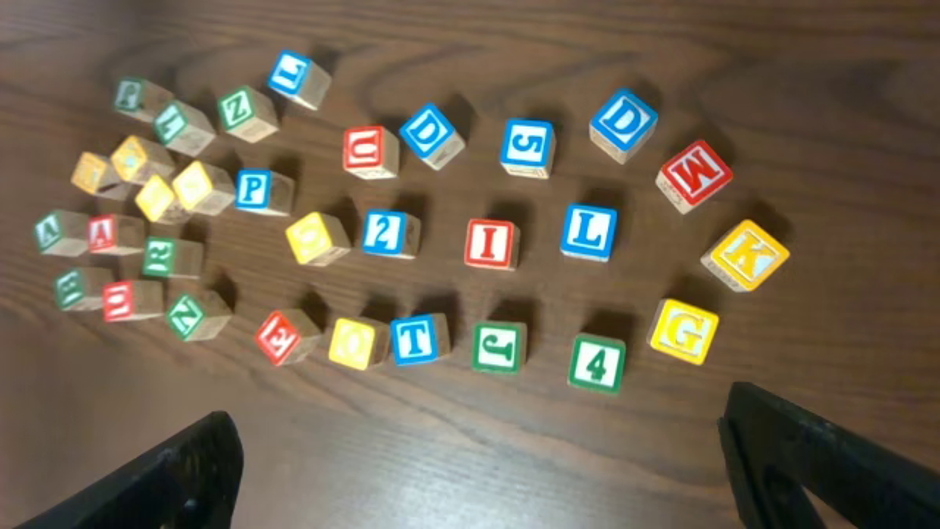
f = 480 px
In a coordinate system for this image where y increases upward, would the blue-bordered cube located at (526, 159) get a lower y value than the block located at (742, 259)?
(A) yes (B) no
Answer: B
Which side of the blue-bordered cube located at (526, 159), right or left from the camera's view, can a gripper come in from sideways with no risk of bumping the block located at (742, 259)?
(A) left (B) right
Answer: A
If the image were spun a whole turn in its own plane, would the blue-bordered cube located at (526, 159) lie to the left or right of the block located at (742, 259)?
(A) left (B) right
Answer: A
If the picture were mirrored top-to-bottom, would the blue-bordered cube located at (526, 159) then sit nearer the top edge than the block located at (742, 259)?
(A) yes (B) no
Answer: B
